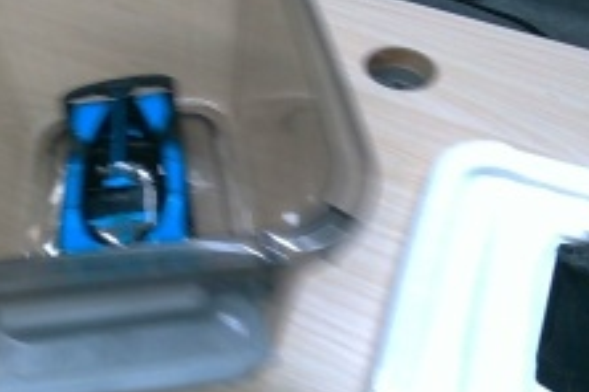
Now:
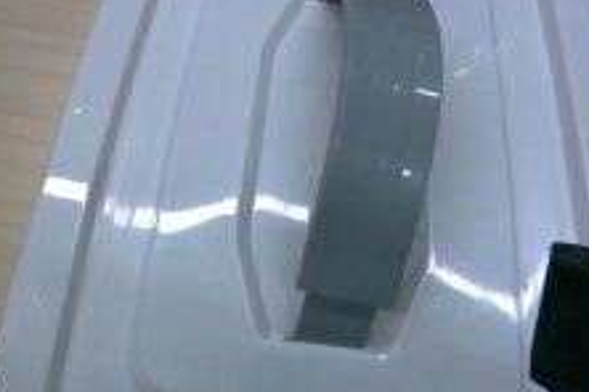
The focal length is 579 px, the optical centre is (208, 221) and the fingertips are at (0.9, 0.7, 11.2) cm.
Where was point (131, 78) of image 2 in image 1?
[443, 266]
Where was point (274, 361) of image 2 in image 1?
out of view
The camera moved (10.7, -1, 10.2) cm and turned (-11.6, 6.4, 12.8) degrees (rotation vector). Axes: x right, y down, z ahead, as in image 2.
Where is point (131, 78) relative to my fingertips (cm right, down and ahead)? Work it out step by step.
In image 1: (443, 266)
Lens distortion: small
Without the rotation = (443, 266) rotated by (11.6, -6.4, -12.8) degrees = (365, 105)
Disparity in x = 365 − 131 = 234 px
Pixels from centre = 365 − 208 = 157 px
Depth = (focal length × move right − pixels from centre × move ahead) / disparity = (579 × 10.7 − 157 × 10.2) / 234 = (6195.3 − 1601.4) / 234 = 4593.9 / 234 = 19.6 cm
Right of the camera = (x − centre x) × depth / focal length = (131 − 208) × 19.6 / 579 = -2.6 cm
Down from the camera = (y − centre y) × depth / focal length = (78 − 221) × 19.6 / 579 = -4.8 cm
Offset = (right, down, depth) − fingertips = (-2.6, -4.8, 19.6) − (0.9, 0.7, 11.2) = (-3.5, -5.5, 8.4) cm
Is that point where the fingertips would close? no
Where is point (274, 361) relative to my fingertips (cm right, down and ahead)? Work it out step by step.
In image 1: out of view, so can't triangulate
Depth ≈ 15.6 cm
Right of the camera = (x − centre x) × depth / focal length = (274 − 208) × 15.6 / 579 = 1.8 cm
Down from the camera = (y − centre y) × depth / focal length = (361 − 221) × 15.6 / 579 = 3.8 cm
Offset = (right, down, depth) − fingertips = (1.8, 3.8, 15.6) − (0.9, 0.7, 11.2) = (0.9, 3.1, 4.4) cm
Is that point where the fingertips would close? no
